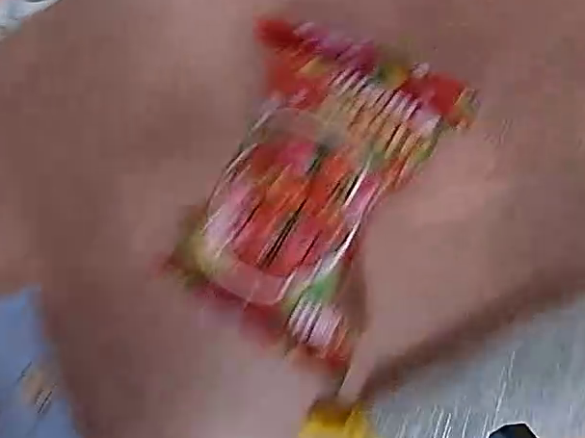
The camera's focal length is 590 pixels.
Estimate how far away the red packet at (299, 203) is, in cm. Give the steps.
Real size ≈ 9.7 cm
Edges: (245, 313), (376, 50)
Apparent size = √((376 − 245)² + (313 − 50)²) = 294 px
Depth = focal length × real size / apparent size = 590 × 9.7 / 294 = 19.5 cm
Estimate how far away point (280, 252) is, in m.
0.190
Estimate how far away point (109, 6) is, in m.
0.230
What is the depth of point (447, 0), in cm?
19.8
